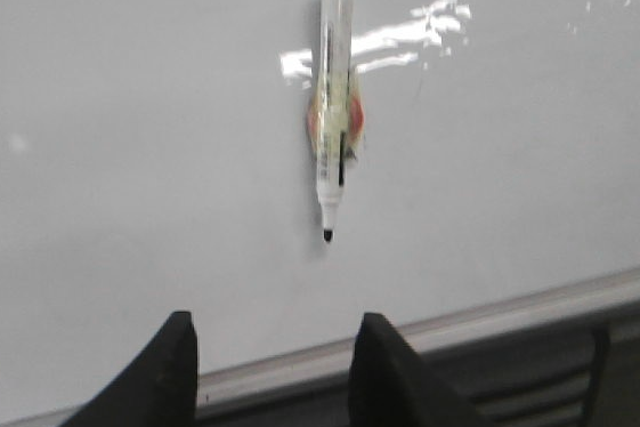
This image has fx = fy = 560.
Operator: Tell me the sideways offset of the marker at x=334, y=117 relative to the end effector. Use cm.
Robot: 3.2 cm to the right.
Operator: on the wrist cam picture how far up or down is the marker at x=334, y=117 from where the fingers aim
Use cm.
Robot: 0.8 cm up.
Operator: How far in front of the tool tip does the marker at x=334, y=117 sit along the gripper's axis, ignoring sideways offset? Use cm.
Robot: About 17.9 cm.
